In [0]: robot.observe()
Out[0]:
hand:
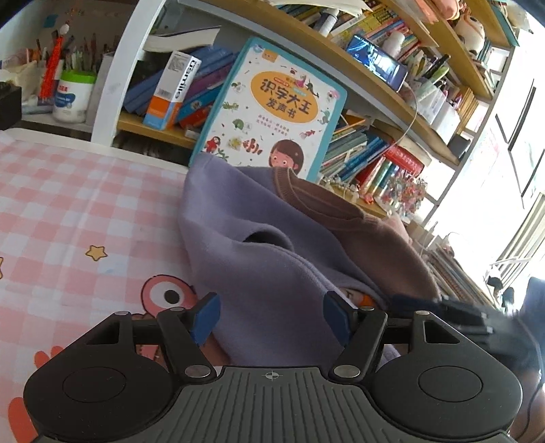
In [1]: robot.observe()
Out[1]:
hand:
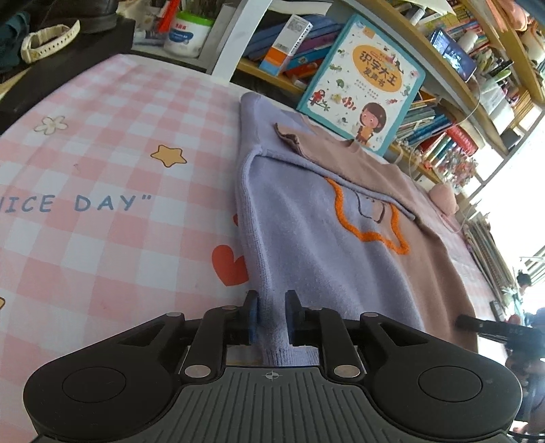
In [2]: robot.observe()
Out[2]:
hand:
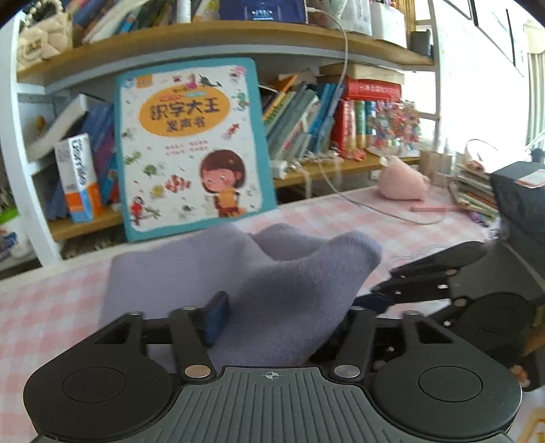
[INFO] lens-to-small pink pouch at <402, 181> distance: 16.5 inches
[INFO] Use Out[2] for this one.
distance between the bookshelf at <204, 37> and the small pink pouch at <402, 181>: 17.2 inches
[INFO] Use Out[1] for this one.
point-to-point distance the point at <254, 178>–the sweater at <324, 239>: 3.5 inches
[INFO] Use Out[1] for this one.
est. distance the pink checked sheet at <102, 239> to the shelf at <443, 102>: 39.1 inches
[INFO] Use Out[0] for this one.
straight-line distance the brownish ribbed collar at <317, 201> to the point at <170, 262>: 6.6 inches
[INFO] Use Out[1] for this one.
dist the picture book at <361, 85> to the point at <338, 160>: 10.5 inches
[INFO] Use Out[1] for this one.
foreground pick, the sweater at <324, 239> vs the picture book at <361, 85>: the sweater
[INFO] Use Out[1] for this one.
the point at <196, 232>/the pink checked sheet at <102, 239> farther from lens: the point at <196, 232>
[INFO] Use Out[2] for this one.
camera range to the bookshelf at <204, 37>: 12.9 inches
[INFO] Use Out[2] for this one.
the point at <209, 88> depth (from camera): 14.0 inches
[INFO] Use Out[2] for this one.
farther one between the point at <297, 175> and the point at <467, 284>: the point at <297, 175>
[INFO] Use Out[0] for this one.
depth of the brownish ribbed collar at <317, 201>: 10.9 inches
